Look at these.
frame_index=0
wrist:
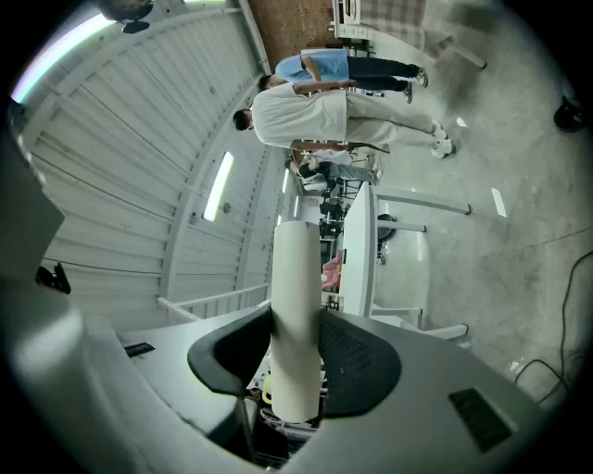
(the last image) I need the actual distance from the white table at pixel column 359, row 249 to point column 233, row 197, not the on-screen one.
approx 2.87 meters
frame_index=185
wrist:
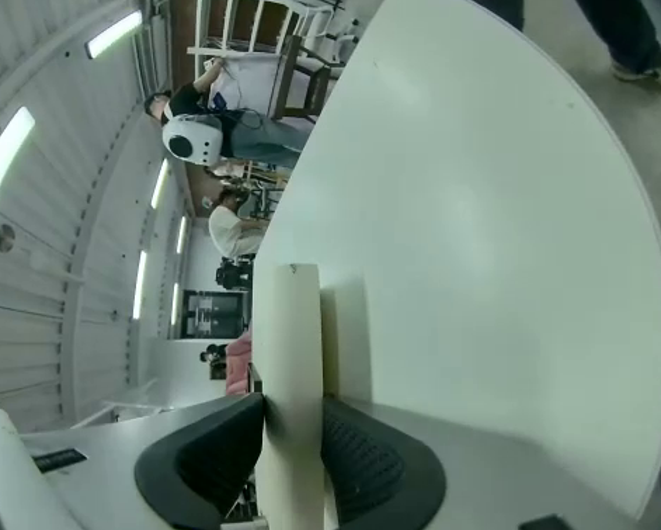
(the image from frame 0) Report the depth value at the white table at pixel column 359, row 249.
Around 0.63 meters.
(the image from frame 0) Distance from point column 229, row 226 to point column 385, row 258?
I get 2.87 meters.
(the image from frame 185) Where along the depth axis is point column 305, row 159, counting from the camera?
0.21 meters or so.
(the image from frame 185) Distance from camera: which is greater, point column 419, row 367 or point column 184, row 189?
point column 184, row 189
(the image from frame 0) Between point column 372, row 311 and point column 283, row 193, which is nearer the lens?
Point column 372, row 311 is nearer.
